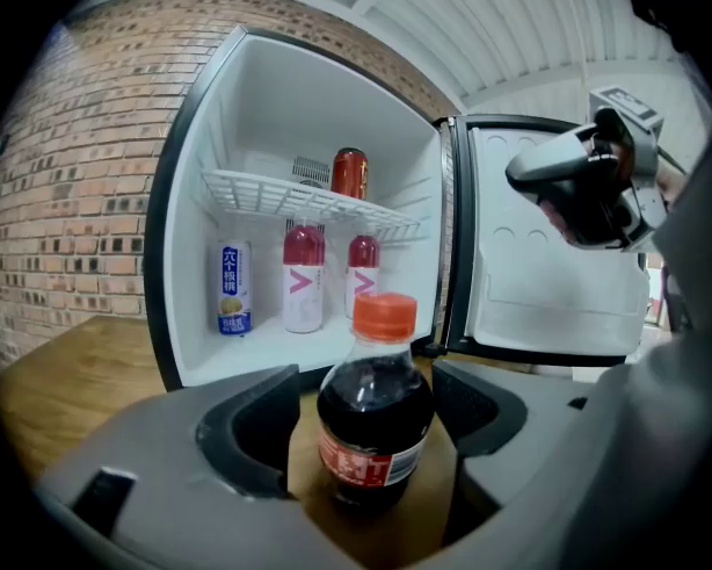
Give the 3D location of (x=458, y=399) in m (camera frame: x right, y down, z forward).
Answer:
(0.053, 0.060, 0.074)

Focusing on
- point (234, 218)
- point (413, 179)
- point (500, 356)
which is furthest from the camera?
point (413, 179)

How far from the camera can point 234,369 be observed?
15.9 centimetres

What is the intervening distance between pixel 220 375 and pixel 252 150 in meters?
0.401

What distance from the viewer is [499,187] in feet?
0.741

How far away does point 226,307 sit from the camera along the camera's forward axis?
21.0cm

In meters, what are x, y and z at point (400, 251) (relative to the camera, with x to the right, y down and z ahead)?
(0.098, -0.074, 0.371)

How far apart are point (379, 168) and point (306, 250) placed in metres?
0.332

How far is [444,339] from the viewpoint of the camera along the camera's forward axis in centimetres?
30.4

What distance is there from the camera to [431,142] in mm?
282

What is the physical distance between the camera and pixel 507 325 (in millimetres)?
231

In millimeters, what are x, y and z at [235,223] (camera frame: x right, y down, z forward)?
(-232, -117, 290)

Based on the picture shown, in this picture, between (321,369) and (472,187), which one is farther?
(472,187)

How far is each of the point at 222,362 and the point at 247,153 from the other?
0.379 m

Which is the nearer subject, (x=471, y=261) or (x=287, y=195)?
(x=287, y=195)

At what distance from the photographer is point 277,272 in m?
0.351

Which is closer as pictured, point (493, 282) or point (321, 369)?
point (321, 369)

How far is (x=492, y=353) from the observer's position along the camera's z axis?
0.243 meters

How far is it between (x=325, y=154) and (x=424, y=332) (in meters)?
0.455

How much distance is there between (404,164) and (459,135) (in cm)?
13.7

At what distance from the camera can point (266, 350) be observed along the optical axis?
205 mm

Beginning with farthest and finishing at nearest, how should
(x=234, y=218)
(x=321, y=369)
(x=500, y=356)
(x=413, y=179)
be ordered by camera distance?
(x=413, y=179)
(x=234, y=218)
(x=500, y=356)
(x=321, y=369)

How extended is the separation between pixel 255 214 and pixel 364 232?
0.721 feet
